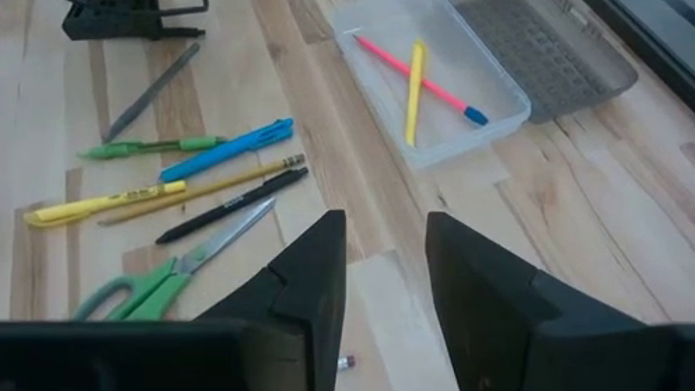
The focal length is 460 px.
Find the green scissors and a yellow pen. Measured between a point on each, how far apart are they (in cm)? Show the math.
Green scissors: at (154, 287), depth: about 36.3 cm
Yellow pen: at (67, 212), depth: about 39.7 cm
Difference across the image: about 10.6 cm
Depth difference = 39.7 - 36.3 = 3.4 cm
Straight-line distance = sqrt(difference across the image^2 + depth difference^2) = sqrt(10.6^2 + 3.4^2) = 11.1 cm
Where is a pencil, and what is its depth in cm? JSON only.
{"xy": [136, 210], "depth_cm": 40.4}
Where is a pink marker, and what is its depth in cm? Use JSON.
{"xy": [435, 88], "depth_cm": 47.6}
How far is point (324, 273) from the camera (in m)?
0.07
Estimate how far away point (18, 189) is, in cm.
41.8
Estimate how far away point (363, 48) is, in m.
0.52
